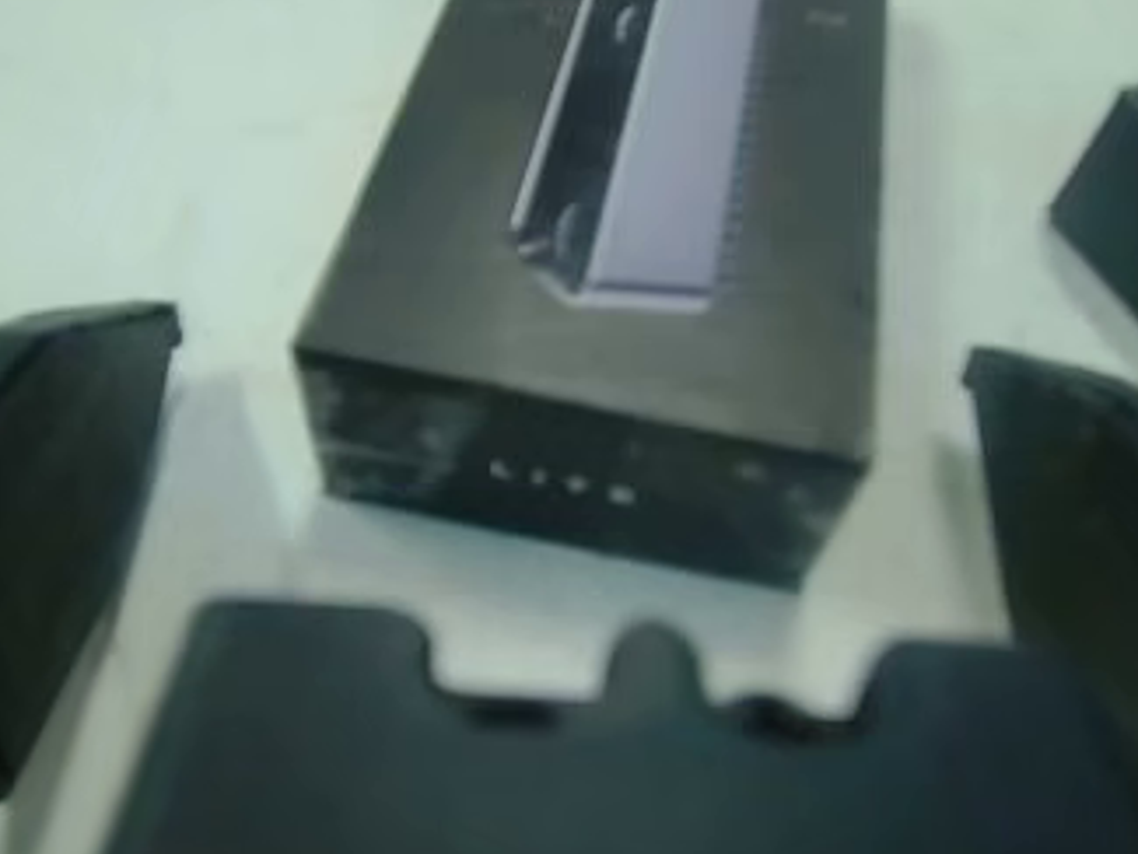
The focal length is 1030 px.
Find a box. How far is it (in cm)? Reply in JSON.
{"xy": [597, 320], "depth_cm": 9.9}
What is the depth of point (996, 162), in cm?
15.6
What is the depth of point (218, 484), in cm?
11.6
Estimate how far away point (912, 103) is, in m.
0.162
